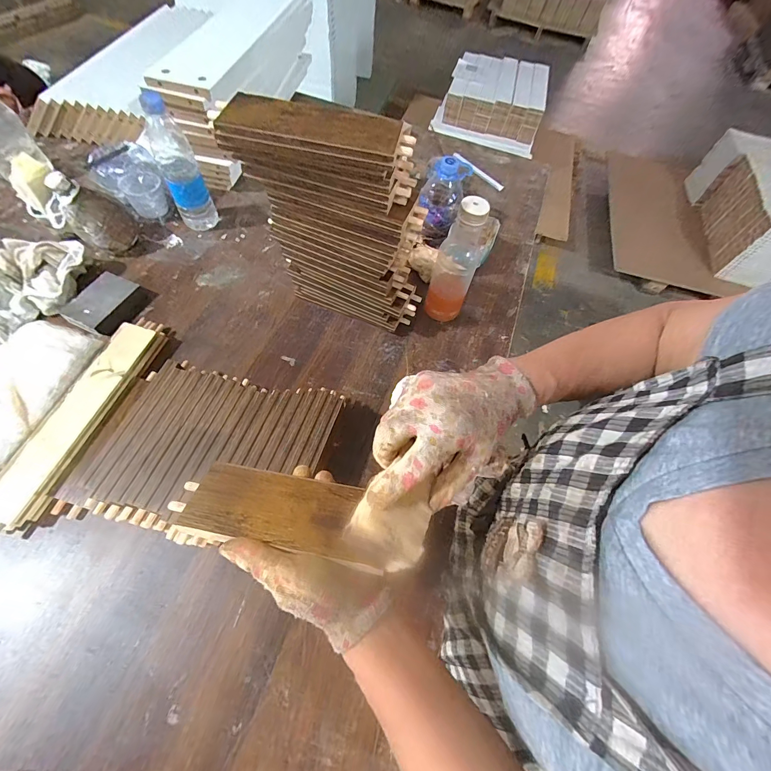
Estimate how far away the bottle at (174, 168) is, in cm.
61.9
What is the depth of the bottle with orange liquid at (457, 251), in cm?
55.7
